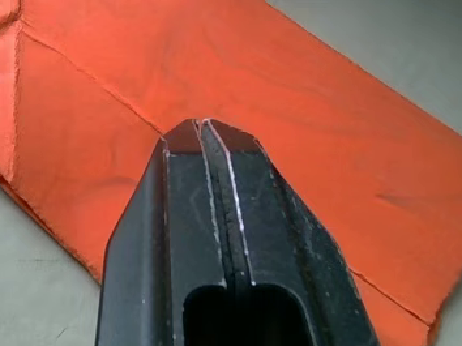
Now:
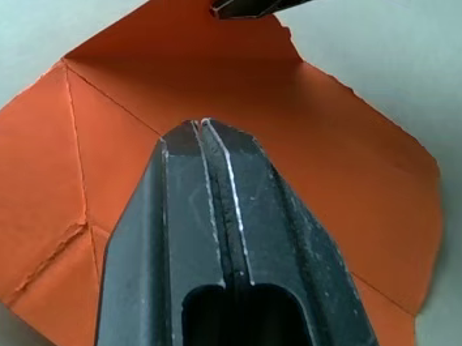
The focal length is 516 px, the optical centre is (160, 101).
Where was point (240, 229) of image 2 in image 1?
on the gripper
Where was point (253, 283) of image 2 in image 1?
on the gripper
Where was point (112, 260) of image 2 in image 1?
on the gripper
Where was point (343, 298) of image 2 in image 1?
on the gripper
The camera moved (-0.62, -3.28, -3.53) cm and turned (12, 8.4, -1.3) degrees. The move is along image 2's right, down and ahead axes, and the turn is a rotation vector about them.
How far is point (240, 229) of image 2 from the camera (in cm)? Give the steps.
In image 1: it moves with the camera, so can't triangulate
Estimated depth ≈ 6.4 cm
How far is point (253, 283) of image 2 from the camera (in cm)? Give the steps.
In image 1: it moves with the camera, so can't triangulate
Estimated depth ≈ 5.9 cm
